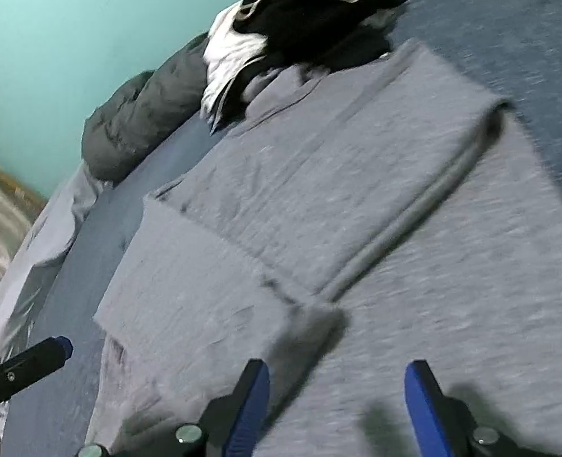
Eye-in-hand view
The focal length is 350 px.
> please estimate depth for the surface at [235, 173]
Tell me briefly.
Approximately 0.411 m.
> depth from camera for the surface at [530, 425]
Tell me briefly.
Around 0.088 m.
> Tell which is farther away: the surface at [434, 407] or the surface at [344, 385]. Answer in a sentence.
The surface at [344, 385] is more distant.
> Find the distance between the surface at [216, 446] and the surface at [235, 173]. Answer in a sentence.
I'd say 0.362 m.
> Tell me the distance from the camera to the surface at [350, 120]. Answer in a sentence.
The surface at [350, 120] sits about 0.317 m away.
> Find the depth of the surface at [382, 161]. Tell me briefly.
Estimated at 0.244 m.
